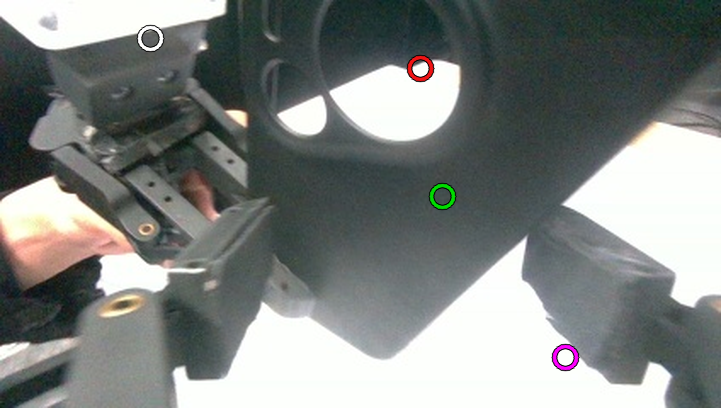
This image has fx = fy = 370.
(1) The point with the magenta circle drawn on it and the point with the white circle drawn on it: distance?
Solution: 27.3cm
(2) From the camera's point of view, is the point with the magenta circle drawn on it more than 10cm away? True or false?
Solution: True
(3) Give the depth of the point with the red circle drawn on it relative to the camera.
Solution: 62.4cm
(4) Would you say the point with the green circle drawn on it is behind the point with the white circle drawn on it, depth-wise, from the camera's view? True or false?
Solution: False
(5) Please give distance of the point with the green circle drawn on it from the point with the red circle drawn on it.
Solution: 59.5cm
